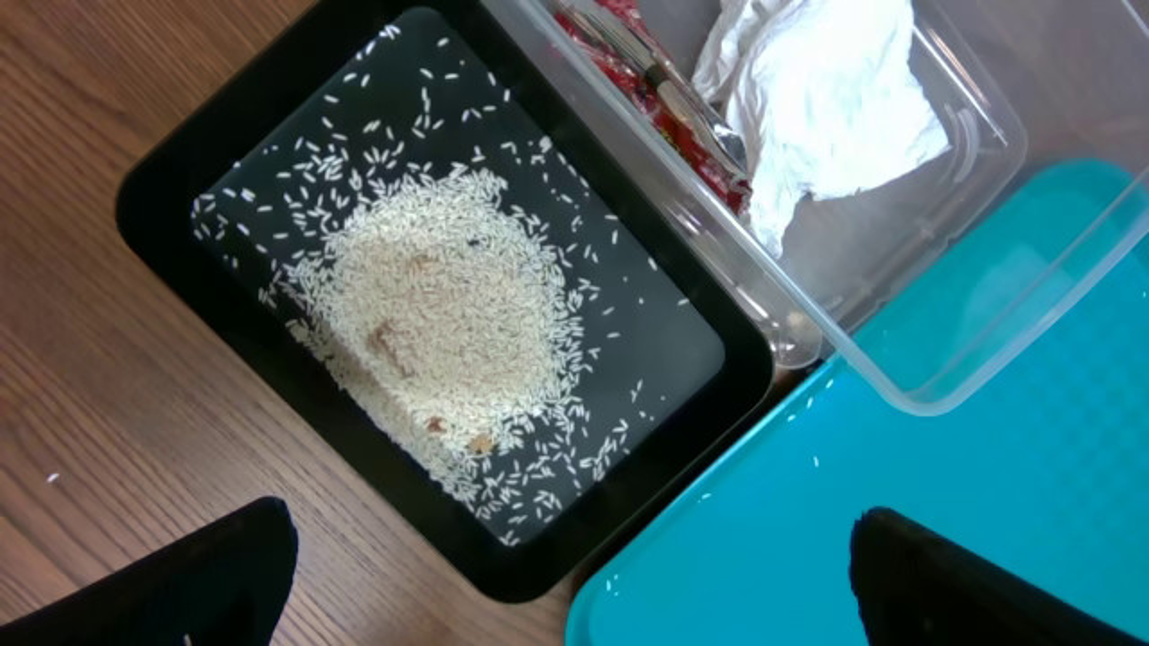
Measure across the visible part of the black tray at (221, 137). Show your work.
Physical span ≈ 28.2 cm
Edges: (252, 65), (645, 505)
Span in the image = √((645 - 252)² + (505 - 65)²) = 590 px
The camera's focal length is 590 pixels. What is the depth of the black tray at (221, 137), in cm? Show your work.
Distance from the camera = focal length × physical span / span in the image = 590 × 28.2 / 590 = 28.2 cm
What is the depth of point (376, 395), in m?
0.308
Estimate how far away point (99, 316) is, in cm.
29.6
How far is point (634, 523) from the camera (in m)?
0.330
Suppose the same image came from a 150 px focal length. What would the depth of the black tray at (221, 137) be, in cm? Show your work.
Distance from the camera = focal length × physical span / span in the image = 150 × 28.2 / 590 = 7.2 cm
